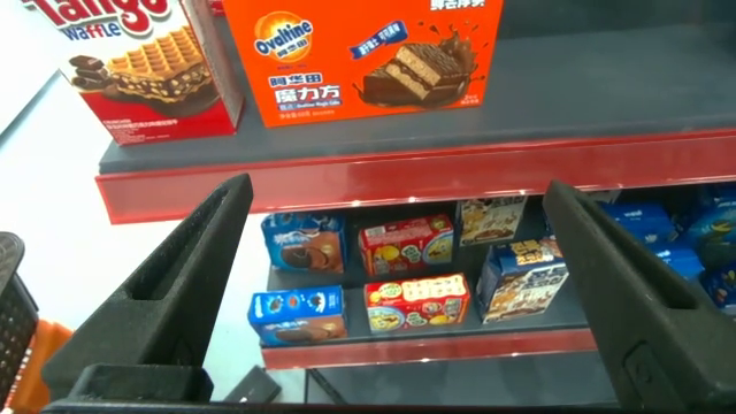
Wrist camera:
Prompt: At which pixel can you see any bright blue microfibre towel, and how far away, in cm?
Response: not in view

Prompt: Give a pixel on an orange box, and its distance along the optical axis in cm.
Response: (357, 58), 24.5 cm

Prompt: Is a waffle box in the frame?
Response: yes

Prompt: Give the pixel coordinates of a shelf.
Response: (414, 171)

